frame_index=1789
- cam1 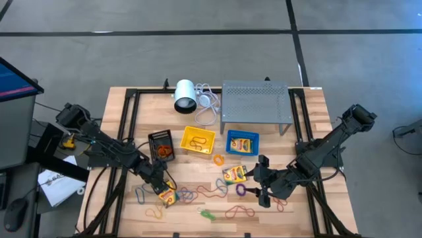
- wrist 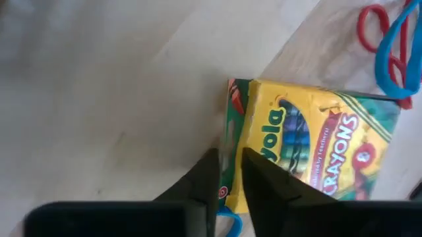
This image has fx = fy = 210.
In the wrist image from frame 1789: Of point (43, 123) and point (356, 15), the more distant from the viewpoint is point (356, 15).
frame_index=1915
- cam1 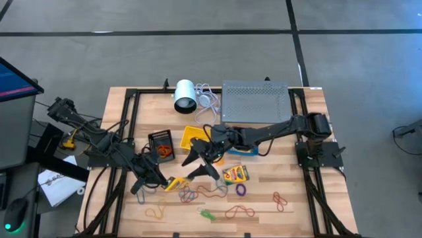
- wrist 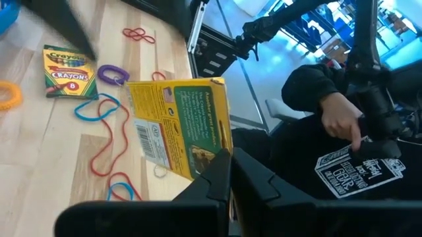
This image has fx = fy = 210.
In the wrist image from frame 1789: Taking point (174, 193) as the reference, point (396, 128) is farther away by 3.9 inches.
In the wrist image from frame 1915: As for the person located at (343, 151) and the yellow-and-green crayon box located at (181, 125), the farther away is the person.
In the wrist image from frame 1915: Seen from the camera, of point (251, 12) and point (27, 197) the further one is point (251, 12).
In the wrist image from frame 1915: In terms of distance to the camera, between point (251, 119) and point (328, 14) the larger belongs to point (328, 14).
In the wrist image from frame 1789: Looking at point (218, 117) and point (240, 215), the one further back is point (240, 215).
